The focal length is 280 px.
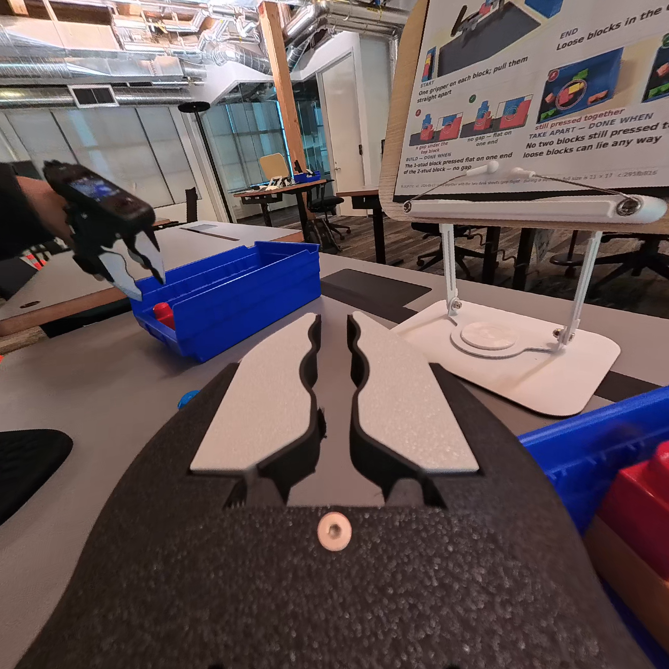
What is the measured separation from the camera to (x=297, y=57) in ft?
14.719

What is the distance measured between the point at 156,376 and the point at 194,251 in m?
0.601

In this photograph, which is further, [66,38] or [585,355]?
[66,38]

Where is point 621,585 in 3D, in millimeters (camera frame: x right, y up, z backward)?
(150, -131, -146)

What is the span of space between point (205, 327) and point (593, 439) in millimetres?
416

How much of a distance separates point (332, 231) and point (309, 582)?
4671mm

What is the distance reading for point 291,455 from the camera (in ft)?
0.224

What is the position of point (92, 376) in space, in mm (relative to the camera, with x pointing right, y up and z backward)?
(-380, -66, -441)

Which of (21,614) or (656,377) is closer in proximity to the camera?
(21,614)

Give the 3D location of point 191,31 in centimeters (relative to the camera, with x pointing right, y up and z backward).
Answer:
(-212.6, 450.8, -418.1)

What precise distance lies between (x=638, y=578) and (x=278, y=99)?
17.257 feet

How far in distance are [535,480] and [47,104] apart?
7.713m

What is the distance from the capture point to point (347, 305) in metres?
0.521

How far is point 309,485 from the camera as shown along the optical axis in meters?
0.232

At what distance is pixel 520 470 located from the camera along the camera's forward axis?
2.48 inches

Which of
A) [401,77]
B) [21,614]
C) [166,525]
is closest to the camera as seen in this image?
[166,525]

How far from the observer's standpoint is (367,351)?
0.101m

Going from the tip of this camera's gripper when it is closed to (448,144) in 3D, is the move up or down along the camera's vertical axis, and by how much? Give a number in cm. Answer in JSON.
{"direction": "up", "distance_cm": 19.2}

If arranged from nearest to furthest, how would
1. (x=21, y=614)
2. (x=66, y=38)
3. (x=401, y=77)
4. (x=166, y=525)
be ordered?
(x=166, y=525)
(x=21, y=614)
(x=401, y=77)
(x=66, y=38)

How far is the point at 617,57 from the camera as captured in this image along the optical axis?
19.4 cm

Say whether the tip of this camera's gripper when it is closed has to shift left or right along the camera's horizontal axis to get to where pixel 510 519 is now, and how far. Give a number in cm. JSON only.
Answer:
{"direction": "right", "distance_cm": 3.4}

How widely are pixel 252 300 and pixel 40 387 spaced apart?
13.96 inches

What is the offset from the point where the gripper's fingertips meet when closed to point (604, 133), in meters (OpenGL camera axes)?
(0.194, 0.136, -0.059)

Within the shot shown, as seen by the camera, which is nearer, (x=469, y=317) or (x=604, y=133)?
(x=604, y=133)

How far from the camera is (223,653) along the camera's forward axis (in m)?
0.038

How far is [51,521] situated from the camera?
240mm

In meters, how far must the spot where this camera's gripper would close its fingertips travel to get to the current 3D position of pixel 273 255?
0.532
